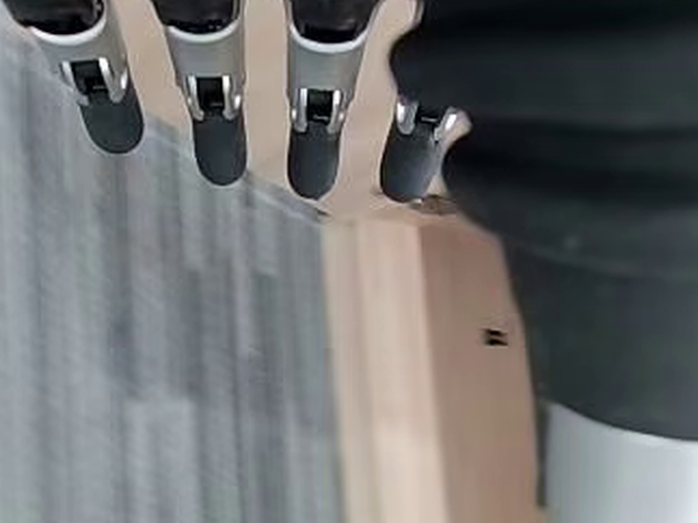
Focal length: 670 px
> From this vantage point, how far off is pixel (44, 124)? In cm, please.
60.8 cm, roughly.
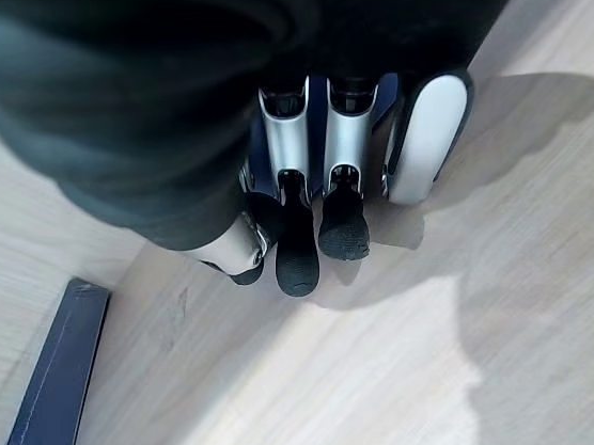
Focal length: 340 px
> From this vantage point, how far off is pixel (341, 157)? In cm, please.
11.9 cm, roughly.
